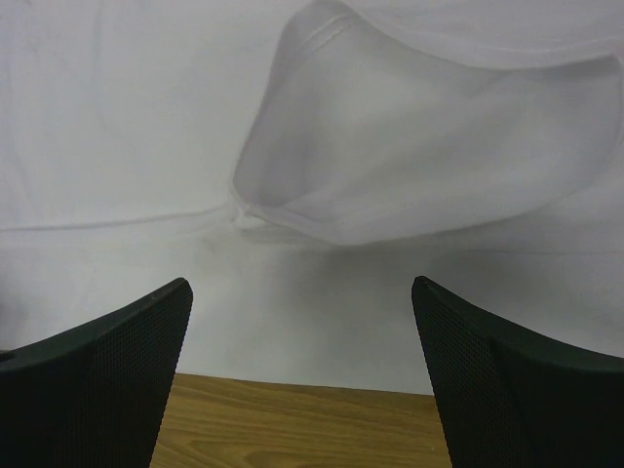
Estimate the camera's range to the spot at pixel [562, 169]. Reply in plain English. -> 13.1cm from the camera.
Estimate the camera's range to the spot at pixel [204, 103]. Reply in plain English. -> 18.6cm from the camera.
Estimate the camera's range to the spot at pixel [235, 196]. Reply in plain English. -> 19.1cm from the camera.
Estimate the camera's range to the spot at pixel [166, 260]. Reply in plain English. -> 22.1cm from the camera.
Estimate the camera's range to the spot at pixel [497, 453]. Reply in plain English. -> 8.1cm from the camera.
